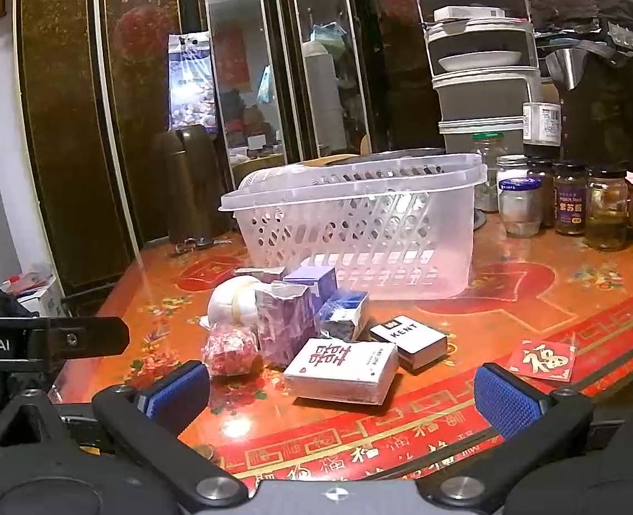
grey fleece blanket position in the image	can't see any grey fleece blanket
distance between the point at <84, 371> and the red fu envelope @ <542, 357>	453 mm
